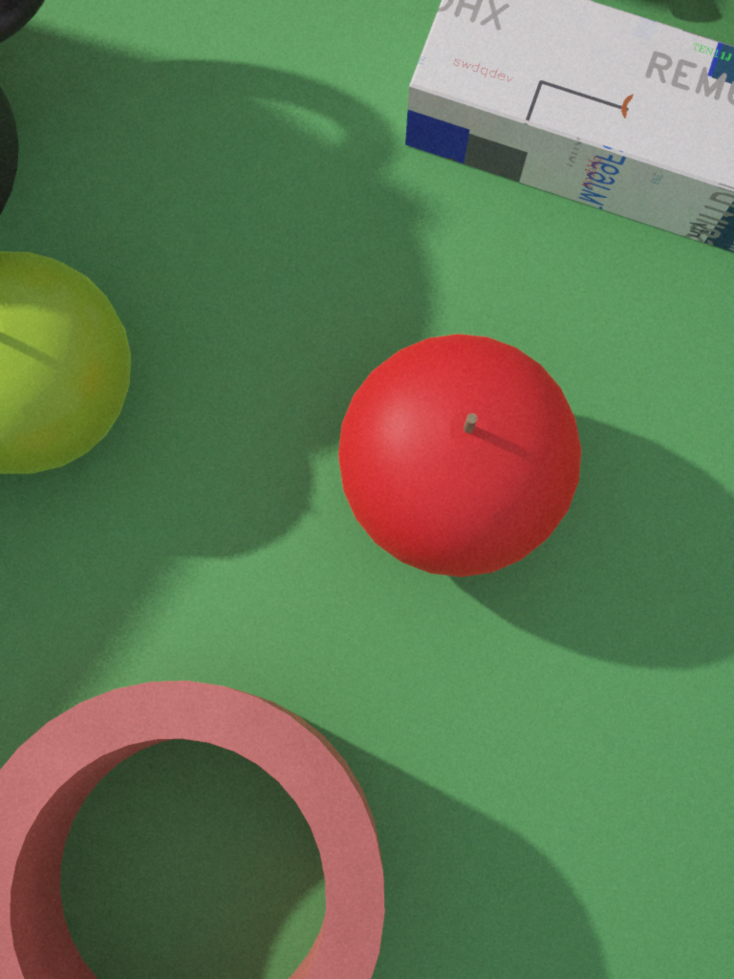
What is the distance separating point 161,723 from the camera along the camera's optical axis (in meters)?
0.29

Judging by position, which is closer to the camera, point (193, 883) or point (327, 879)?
point (327, 879)

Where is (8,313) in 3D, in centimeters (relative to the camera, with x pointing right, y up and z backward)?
(-9.2, 4.5, -30.4)

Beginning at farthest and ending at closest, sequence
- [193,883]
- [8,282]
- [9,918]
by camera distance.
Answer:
[193,883] > [8,282] > [9,918]

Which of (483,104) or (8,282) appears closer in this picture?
(8,282)

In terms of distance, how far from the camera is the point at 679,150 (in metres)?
0.34

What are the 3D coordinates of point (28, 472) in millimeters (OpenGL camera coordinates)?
(-94, 5, -327)

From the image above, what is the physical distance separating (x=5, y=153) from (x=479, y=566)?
0.19 meters

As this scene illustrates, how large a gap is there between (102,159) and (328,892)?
23.2cm

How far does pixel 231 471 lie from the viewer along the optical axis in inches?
13.92

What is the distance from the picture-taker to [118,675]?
0.34 meters

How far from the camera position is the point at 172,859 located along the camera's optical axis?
33.2 centimetres

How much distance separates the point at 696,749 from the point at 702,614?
0.04 meters

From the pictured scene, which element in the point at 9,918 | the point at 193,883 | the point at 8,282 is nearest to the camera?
the point at 9,918

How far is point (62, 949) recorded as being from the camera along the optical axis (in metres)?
0.32

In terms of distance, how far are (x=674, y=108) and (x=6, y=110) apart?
201mm

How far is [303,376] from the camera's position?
35.9 centimetres

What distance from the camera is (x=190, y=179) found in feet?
1.22

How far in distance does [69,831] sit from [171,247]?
17.6 cm

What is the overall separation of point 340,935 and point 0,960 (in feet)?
0.27

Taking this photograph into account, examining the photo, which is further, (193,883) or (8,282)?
(193,883)

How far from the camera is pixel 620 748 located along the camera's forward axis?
0.34 meters

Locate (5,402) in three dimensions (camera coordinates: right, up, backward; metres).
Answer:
(-0.093, 0.022, -0.304)
